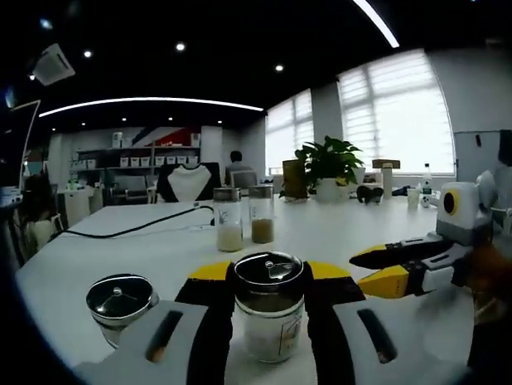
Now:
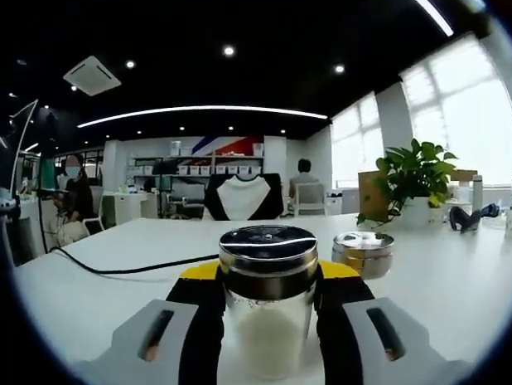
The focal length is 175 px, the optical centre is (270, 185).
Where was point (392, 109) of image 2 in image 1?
[325, 105]
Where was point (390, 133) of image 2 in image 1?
[321, 126]
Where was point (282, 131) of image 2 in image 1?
[219, 122]
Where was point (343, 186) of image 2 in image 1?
[275, 173]
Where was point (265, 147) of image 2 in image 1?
[202, 137]
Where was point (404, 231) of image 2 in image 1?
[317, 204]
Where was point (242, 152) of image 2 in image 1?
[180, 142]
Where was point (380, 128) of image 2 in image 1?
[312, 121]
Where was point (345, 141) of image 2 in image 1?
[279, 132]
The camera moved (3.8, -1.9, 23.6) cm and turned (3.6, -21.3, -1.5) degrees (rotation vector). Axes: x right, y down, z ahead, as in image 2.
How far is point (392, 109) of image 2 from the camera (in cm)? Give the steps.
In image 1: (325, 105)
Lens distortion: too large to triangulate
Depth ≈ 205.8 cm
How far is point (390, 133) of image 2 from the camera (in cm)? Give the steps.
In image 1: (321, 126)
Lens distortion: too large to triangulate
Depth ≈ 217.5 cm
